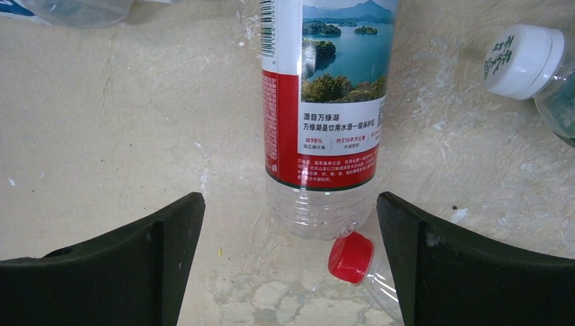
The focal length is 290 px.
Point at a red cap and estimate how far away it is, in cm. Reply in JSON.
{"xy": [350, 259], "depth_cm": 18.1}
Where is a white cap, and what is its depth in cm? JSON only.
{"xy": [522, 61], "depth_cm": 12.1}
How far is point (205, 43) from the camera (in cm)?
18.4
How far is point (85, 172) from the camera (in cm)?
24.3
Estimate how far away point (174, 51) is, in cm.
18.9
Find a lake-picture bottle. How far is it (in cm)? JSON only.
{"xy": [326, 102], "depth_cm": 12.6}
